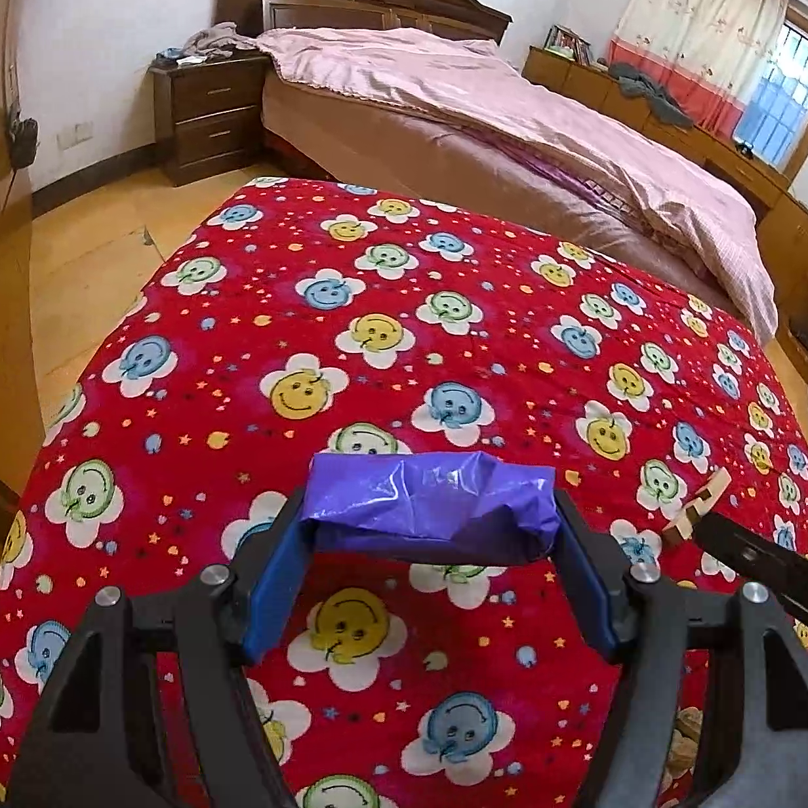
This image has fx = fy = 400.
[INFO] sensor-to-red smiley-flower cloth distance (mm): 216
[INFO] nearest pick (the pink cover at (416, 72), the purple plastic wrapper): purple plastic wrapper
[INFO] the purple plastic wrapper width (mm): 31
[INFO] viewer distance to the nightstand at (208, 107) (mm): 1075
